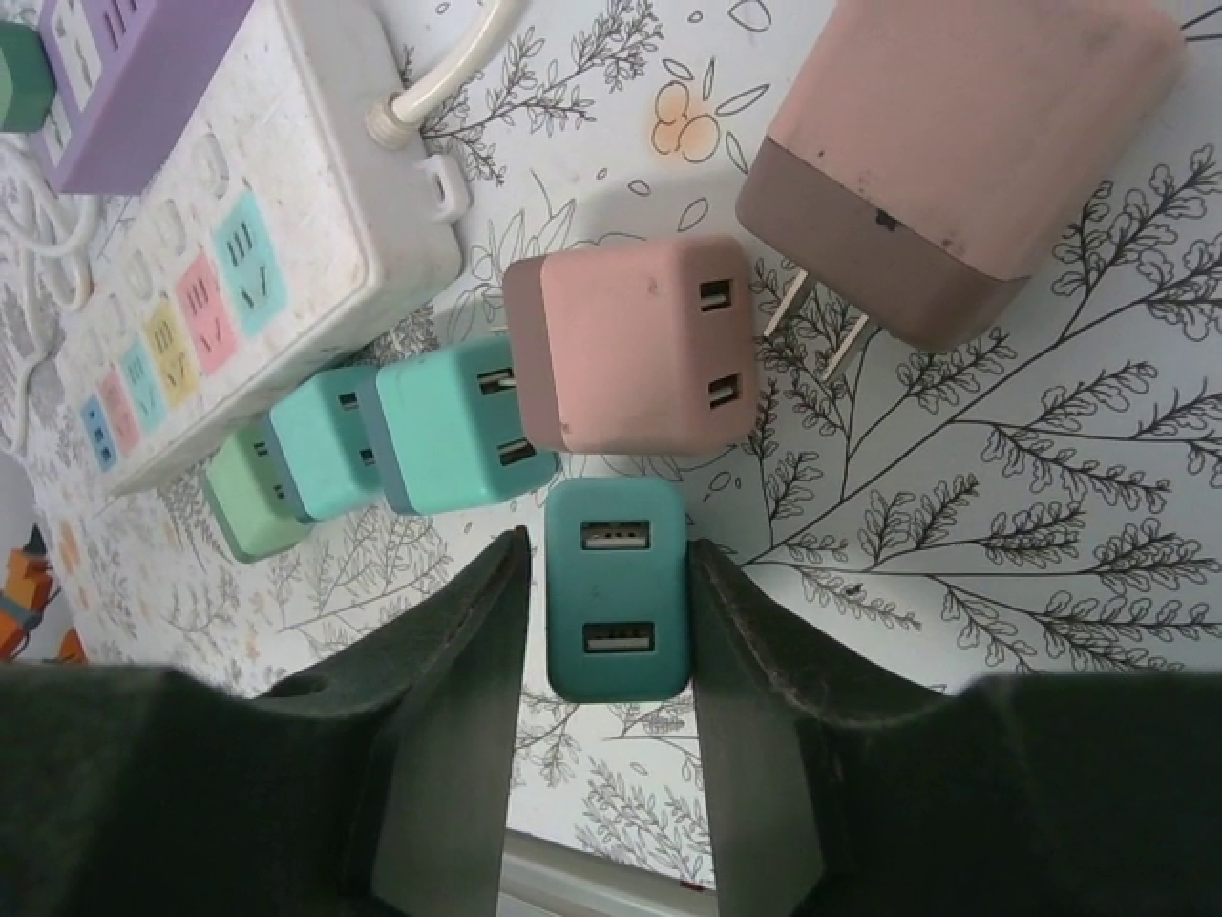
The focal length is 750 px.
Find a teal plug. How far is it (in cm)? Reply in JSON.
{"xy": [613, 530], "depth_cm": 13.7}
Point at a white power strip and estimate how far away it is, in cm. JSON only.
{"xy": [287, 237], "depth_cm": 20.0}
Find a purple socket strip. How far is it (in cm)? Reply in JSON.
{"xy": [134, 62], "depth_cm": 24.0}
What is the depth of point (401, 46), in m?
0.195
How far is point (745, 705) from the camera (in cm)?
7.9
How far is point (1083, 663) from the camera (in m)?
0.126
